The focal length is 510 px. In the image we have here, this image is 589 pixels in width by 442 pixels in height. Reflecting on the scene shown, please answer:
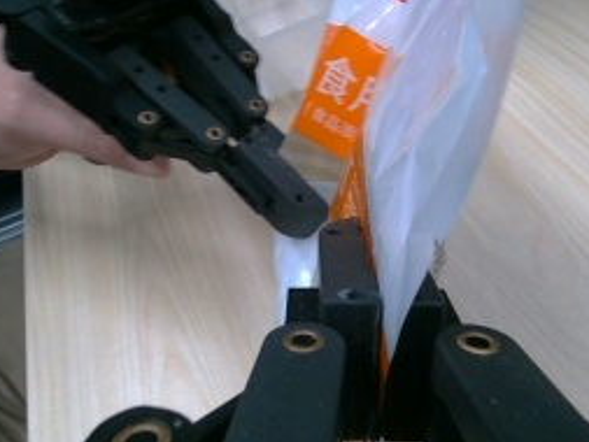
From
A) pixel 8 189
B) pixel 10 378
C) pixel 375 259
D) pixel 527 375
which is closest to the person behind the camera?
pixel 527 375

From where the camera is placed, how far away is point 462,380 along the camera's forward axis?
0.202 feet

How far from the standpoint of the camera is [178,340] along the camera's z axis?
24.2cm

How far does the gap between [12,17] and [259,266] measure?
0.488 ft

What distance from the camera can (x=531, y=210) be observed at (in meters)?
0.244

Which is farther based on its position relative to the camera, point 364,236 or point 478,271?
point 478,271

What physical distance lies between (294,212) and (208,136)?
0.135 feet

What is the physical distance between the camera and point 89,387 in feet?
0.774

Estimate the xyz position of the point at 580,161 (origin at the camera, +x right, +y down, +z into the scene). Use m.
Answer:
(0.149, -0.031, 0.257)

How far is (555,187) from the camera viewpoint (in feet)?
0.822

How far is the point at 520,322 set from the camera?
0.210 metres

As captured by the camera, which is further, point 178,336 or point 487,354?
point 178,336

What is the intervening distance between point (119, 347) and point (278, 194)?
127 mm

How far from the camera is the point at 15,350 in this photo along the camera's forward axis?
367 millimetres

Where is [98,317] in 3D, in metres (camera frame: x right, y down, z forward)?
(-0.100, 0.049, 0.261)

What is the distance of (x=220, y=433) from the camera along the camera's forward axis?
6.4cm

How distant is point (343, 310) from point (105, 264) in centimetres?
23.6

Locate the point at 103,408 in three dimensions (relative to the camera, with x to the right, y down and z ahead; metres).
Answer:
(-0.085, 0.084, 0.228)

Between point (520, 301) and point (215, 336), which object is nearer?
point (520, 301)

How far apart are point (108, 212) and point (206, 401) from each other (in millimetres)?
145

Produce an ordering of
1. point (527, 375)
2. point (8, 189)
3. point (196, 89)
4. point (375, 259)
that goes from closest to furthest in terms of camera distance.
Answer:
point (527, 375) < point (375, 259) < point (196, 89) < point (8, 189)

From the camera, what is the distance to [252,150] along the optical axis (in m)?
0.182

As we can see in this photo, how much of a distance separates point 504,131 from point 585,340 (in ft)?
0.424
